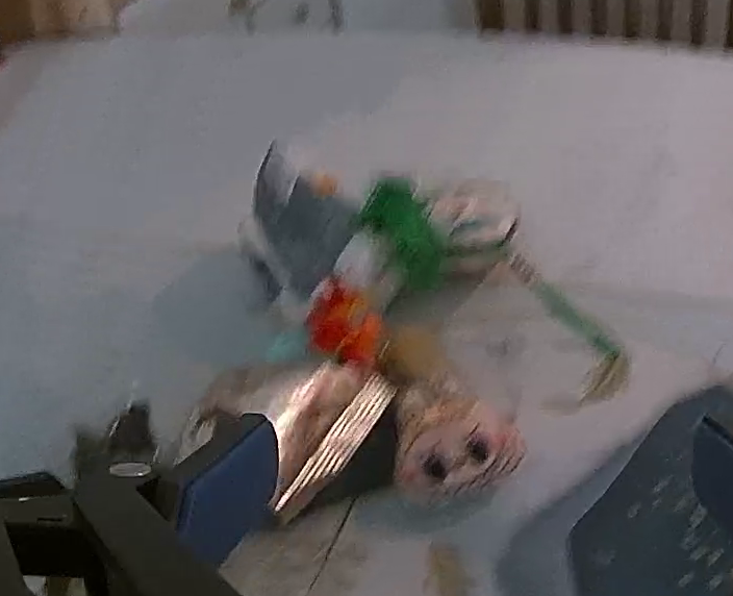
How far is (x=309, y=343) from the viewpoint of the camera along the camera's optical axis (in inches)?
14.72

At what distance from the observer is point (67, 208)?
55.5cm

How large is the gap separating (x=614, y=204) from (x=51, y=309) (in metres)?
0.357

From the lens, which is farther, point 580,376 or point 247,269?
point 247,269

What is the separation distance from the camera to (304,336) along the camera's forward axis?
379 mm

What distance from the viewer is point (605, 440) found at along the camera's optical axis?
1.094 feet

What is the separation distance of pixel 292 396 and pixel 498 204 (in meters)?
0.162

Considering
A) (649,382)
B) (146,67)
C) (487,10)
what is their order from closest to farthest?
(649,382) → (146,67) → (487,10)

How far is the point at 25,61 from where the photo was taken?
802 mm

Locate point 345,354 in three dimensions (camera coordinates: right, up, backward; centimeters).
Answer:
(-1.0, -2.7, -37.1)

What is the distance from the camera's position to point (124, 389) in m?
0.410

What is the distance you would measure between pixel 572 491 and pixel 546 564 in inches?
1.46

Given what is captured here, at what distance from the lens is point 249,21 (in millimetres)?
1105

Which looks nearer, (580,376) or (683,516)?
(683,516)

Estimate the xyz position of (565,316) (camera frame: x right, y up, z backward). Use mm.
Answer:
(102, -10, -393)

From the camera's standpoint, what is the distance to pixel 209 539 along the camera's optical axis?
0.104 metres

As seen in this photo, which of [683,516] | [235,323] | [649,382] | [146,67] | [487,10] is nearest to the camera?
[683,516]

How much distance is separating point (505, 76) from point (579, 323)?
275mm

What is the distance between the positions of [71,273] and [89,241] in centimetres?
3.2

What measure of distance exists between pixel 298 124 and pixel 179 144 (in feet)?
0.317

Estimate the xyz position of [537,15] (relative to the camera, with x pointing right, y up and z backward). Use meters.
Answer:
(0.267, 0.452, -1.168)

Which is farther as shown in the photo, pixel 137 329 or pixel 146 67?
pixel 146 67

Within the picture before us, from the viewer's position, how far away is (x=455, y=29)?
1352 millimetres
